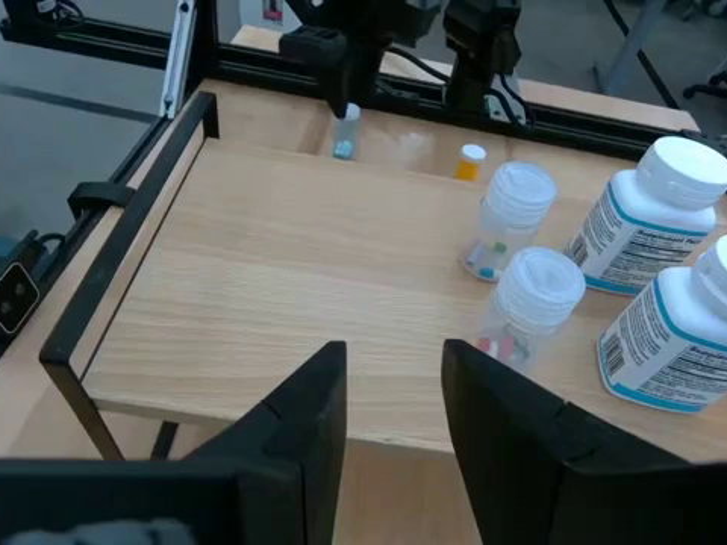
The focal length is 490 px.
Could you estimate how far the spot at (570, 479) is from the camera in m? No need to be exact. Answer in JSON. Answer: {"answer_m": 0.06}
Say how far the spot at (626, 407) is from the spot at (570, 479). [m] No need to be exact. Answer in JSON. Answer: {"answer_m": 0.21}
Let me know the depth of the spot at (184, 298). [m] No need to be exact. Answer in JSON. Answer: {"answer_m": 0.24}
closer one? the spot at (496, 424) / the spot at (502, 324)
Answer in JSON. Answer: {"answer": "spot at (496, 424)"}
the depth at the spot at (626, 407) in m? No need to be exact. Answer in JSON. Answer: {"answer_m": 0.24}
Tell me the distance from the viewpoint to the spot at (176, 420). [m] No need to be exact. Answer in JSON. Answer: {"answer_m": 0.21}
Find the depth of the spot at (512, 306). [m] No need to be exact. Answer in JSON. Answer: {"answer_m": 0.21}
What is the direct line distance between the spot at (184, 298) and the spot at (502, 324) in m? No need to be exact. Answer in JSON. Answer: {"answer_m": 0.15}
